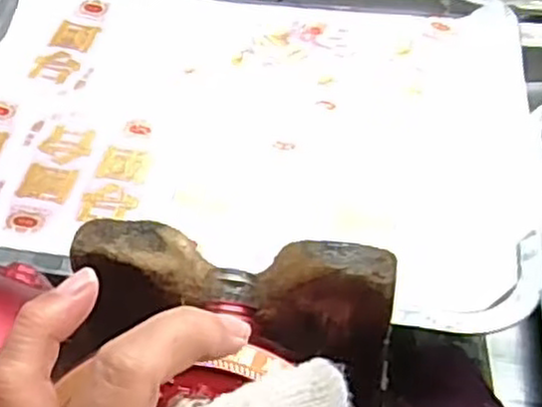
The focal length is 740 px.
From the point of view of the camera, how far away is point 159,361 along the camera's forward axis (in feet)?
0.624

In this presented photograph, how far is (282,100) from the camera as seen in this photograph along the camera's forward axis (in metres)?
0.450

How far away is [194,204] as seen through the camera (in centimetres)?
39.9

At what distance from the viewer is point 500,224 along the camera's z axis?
1.214ft

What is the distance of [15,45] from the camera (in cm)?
47.5

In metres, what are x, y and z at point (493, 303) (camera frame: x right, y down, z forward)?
(0.099, 0.045, 0.341)

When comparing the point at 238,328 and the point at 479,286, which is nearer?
the point at 238,328

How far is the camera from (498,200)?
38.1 centimetres

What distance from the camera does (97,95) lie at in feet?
1.490

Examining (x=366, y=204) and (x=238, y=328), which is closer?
(x=238, y=328)

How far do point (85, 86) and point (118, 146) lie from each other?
0.196ft

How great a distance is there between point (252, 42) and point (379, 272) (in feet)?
0.841

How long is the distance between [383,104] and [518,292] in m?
0.146

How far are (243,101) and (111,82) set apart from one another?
0.284 feet

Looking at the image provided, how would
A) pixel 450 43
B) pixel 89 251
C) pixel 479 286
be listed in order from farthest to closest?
1. pixel 450 43
2. pixel 479 286
3. pixel 89 251

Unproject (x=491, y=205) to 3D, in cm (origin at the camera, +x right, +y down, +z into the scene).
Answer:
(10.9, 0.1, 37.9)

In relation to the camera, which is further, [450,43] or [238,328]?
[450,43]

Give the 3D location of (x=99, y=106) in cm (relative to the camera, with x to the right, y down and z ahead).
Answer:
(-10.7, -6.0, 44.8)

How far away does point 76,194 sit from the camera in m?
0.399

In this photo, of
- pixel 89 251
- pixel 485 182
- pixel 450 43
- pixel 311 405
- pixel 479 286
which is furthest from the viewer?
pixel 450 43

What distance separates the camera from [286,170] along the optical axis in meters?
0.414

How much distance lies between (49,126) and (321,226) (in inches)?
7.05

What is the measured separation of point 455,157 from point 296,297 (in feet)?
0.561
